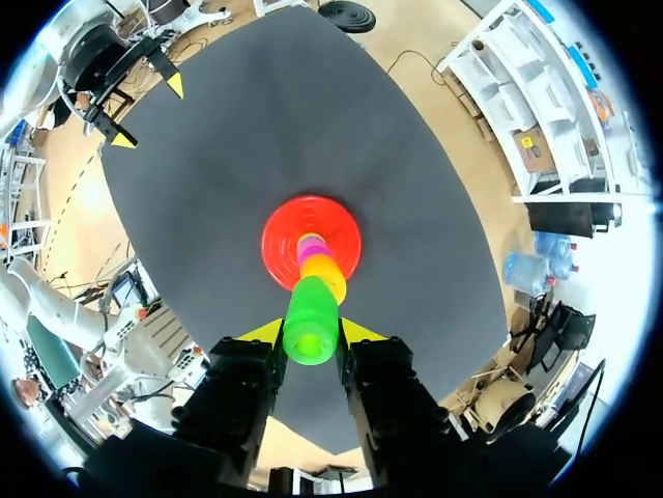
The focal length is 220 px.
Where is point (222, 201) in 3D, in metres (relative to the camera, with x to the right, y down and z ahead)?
(-0.176, -0.073, 0.369)

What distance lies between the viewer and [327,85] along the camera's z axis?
1.160 ft

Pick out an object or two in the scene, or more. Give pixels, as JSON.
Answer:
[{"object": "green cylinder", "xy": [312, 321]}]

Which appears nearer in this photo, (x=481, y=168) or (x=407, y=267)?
(x=407, y=267)

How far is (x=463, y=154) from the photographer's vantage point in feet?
3.653

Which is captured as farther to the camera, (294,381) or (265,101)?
(294,381)

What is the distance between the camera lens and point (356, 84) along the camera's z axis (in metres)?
0.355

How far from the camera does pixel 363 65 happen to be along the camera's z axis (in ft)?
1.145

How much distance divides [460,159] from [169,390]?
5.823 feet

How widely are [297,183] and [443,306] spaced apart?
15.75 inches

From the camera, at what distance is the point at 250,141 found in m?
0.360

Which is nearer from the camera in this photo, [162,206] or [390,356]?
[390,356]

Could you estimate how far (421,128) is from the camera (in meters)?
0.371

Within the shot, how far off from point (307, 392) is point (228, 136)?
569 millimetres

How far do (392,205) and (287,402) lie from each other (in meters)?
0.498

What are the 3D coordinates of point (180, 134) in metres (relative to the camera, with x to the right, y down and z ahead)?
(-0.285, -0.223, 0.347)

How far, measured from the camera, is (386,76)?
35.4 centimetres

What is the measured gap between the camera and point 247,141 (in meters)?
0.360
